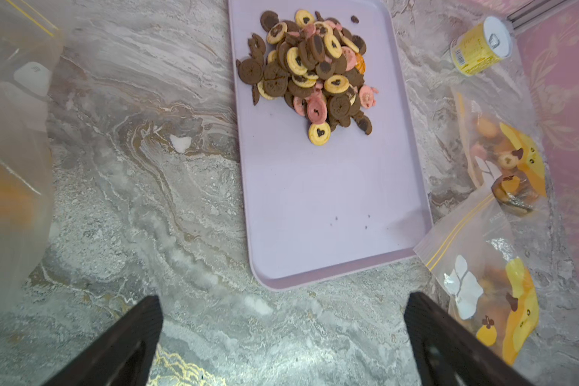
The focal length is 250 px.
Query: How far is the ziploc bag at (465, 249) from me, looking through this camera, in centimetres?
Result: Approximately 34.0 cm.
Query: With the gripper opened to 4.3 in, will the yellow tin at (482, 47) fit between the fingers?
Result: Yes.
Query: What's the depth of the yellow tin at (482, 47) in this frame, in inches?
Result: Estimated at 17.1 in.
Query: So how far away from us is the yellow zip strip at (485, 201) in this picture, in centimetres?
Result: 37.2 cm.
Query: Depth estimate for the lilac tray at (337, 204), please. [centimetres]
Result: About 32.2 cm.
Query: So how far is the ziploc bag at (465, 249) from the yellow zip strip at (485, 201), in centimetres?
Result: roughly 8.3 cm
